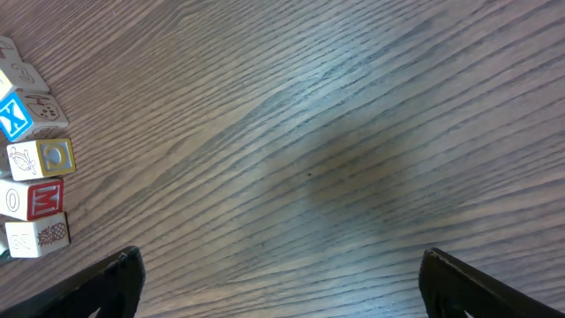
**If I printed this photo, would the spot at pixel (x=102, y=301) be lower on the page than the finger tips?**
yes

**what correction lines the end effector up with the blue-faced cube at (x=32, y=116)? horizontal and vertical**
193 mm left / 9 mm up

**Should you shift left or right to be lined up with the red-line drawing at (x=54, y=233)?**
left

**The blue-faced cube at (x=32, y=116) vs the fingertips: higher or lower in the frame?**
higher

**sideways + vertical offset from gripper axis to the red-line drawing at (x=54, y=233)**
197 mm left / 91 mm down

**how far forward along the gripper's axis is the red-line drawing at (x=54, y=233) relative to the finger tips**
124 mm

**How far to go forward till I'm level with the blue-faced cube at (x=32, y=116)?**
140 mm

